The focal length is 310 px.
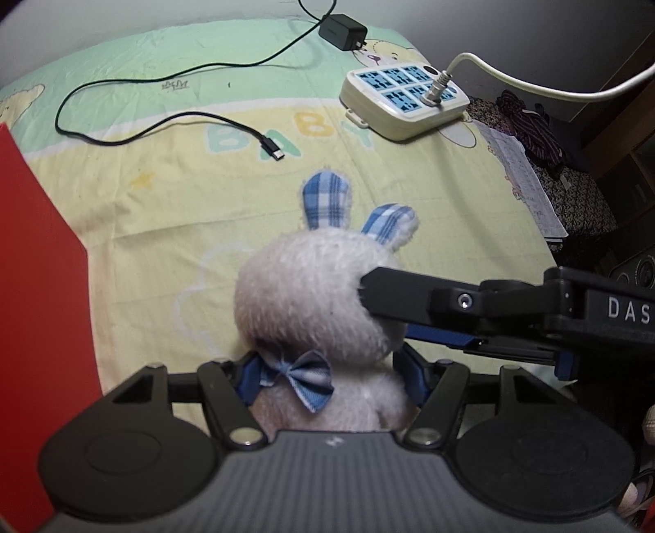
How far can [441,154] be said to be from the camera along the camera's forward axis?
30.7 centimetres

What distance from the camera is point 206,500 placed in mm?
39

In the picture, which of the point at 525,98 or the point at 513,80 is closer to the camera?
the point at 513,80

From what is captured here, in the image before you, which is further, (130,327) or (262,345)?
(130,327)

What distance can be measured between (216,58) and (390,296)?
0.362 m

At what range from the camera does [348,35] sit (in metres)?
0.330

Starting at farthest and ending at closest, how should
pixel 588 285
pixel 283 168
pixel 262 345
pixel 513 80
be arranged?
pixel 283 168
pixel 513 80
pixel 262 345
pixel 588 285

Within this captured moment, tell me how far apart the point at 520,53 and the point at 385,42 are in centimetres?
45.8

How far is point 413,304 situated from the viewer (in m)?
0.106

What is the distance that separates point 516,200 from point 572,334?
1.021 ft

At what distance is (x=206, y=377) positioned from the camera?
8.3 centimetres

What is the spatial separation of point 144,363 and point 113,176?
0.513ft

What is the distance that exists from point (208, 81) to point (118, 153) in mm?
130

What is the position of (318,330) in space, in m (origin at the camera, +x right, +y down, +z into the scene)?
(-0.007, 0.022, 0.114)

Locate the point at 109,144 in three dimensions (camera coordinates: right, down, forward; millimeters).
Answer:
(-209, -116, 201)

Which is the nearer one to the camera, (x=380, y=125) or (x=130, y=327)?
(x=130, y=327)

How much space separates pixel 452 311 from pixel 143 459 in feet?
0.318

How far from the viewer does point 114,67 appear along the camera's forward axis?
24.3 cm

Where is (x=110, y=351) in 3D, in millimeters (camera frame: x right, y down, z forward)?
(-144, 50, 149)

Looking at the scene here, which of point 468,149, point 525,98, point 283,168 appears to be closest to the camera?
point 283,168

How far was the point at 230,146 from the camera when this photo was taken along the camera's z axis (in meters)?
0.234

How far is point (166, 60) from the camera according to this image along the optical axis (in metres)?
0.265

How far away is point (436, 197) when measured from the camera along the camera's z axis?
0.275 m
